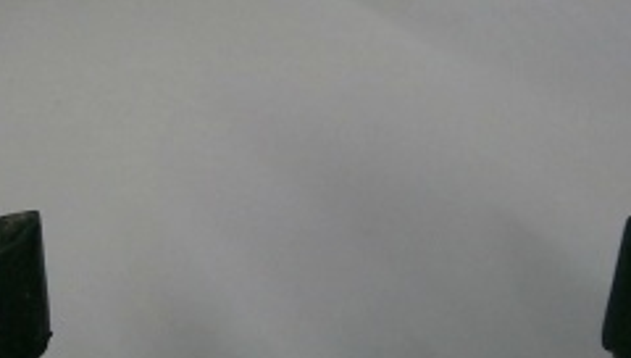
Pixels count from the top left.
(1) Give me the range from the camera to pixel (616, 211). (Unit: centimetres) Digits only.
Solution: 15.1
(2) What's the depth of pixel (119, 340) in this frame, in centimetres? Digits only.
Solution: 13.6
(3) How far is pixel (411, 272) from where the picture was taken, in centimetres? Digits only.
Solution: 14.4
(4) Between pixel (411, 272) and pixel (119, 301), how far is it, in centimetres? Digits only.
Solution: 7.4
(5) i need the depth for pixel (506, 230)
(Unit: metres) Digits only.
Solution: 0.150
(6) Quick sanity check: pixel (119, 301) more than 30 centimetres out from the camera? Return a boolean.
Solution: false
